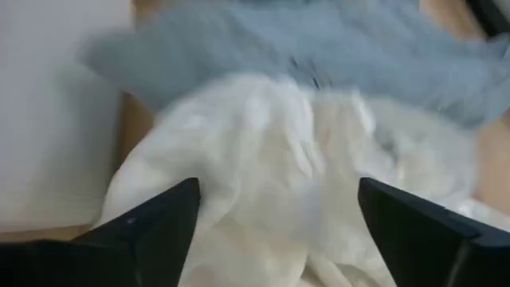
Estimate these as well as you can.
To bring the blue-grey garment @ (365, 46) over to the white garment @ (279, 143), does the robot need to move it down or up in the image?
Down
Does steering the gripper right carry it toward the blue-grey garment @ (365, 46)? (Y/N)
Y
The blue-grey garment @ (365, 46) stays put; if you carried the white garment @ (279, 143) there, would you move it right or left across the image?
Right
Moving the white garment @ (279, 143) so it sits at the blue-grey garment @ (365, 46): farther from the camera, or closer to the camera?
Farther
